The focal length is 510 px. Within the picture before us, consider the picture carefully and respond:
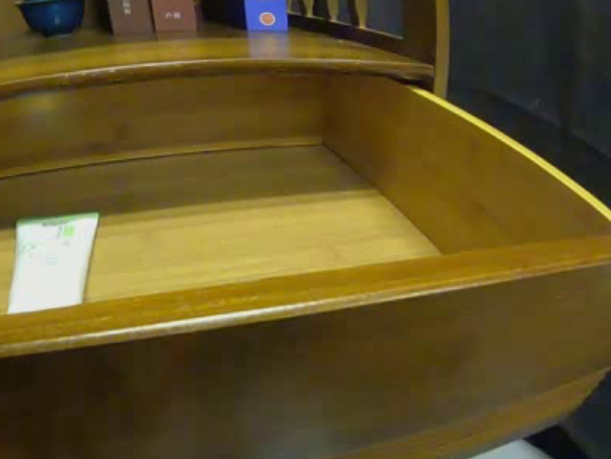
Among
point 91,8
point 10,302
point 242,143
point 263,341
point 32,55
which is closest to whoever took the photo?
point 263,341

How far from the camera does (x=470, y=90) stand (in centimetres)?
92.4

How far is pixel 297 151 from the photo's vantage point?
0.468m

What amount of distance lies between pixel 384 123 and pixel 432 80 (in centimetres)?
5.9

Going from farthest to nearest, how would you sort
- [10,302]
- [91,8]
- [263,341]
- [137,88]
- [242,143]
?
[91,8] > [242,143] > [137,88] > [10,302] > [263,341]

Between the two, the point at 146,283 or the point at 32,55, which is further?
the point at 32,55

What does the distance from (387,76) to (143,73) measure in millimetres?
164

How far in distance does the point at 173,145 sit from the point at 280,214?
0.422 ft

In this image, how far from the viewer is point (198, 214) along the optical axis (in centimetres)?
35.3

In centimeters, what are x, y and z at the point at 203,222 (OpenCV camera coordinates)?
(-6.9, -0.5, 34.3)

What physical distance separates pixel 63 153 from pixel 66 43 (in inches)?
4.52

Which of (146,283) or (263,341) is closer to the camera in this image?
(263,341)

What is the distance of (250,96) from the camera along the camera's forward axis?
1.406ft

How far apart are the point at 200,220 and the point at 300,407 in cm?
23.4

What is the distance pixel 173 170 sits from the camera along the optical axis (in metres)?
0.408

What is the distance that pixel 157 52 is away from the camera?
30.9 centimetres

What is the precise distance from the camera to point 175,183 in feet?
1.282

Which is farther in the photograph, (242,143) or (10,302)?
(242,143)

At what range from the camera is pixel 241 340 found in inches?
4.30

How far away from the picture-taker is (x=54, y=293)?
0.254 m

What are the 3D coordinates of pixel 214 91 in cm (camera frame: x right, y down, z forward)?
(-6.5, -13.0, 41.2)

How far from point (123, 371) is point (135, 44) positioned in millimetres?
328

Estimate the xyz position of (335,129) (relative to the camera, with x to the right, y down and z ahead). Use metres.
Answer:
(0.033, -0.100, 0.457)
